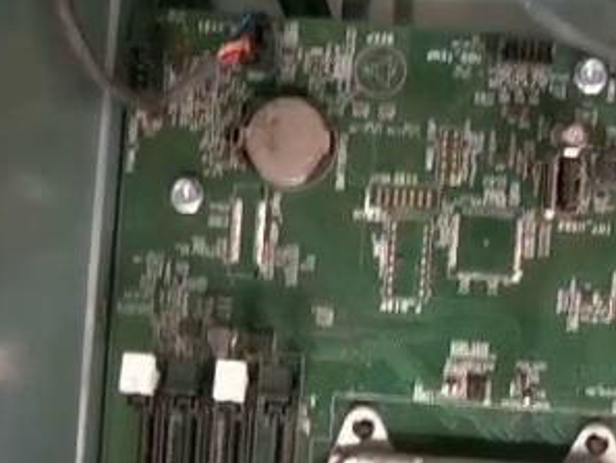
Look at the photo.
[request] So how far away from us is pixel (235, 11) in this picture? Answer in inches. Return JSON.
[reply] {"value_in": 7.9}
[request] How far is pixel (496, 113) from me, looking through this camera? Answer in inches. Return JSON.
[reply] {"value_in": 7.6}
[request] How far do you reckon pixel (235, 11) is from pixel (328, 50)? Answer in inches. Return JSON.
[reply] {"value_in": 1.0}
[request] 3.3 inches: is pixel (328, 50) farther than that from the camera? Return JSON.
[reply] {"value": true}
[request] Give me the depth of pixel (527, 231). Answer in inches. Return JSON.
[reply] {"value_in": 7.6}
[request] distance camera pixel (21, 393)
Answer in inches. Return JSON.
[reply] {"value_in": 6.8}
